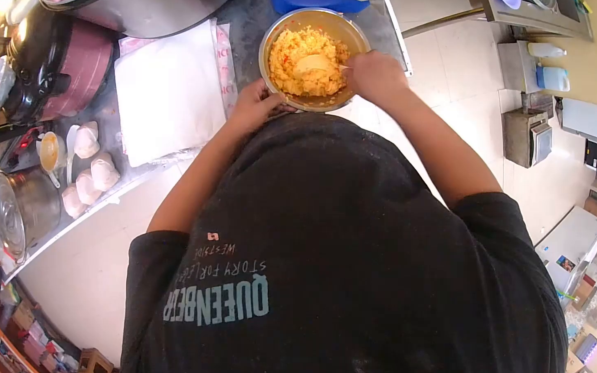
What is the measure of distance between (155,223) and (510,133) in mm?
2341

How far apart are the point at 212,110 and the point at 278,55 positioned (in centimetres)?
17.5

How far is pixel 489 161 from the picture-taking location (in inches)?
64.47

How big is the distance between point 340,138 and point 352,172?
0.051 meters

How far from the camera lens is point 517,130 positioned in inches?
56.21

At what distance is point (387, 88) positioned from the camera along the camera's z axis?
0.335 meters

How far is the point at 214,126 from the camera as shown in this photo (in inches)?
19.55

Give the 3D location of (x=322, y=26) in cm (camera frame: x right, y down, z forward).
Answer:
(4.4, -35.2, 47.0)

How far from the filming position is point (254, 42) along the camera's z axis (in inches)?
18.93

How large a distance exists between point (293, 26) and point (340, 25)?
96mm

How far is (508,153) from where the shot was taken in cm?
164.2

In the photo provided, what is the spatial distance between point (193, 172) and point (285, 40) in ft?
1.030

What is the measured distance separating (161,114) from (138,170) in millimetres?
139

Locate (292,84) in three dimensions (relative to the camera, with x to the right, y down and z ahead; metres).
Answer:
(-0.015, -0.198, 0.460)

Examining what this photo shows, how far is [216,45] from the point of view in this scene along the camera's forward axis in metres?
0.467

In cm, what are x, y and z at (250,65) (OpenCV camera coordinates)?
(-10.6, -25.7, 48.6)

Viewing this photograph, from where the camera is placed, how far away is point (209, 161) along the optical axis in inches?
14.59

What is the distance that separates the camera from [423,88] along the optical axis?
4.631 feet
